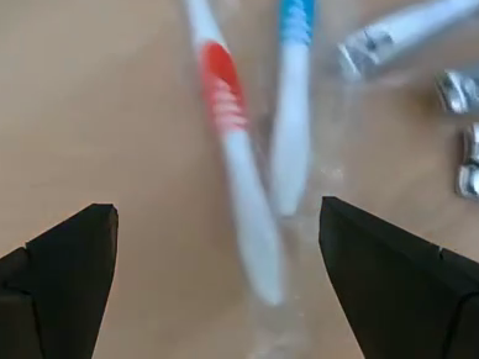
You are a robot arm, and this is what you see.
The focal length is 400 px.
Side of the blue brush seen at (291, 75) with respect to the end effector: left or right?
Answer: Right
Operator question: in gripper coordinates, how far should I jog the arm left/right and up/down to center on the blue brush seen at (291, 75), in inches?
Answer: Right: 1.1 inches and up: 1.1 inches
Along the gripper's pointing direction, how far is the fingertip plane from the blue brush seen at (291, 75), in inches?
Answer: 1.7 inches
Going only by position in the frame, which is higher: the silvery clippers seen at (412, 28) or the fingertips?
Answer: The silvery clippers seen at (412, 28)
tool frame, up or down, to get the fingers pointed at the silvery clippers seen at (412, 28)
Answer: Up
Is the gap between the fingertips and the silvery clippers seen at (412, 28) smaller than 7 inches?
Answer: Yes
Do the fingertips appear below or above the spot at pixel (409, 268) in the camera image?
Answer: Above
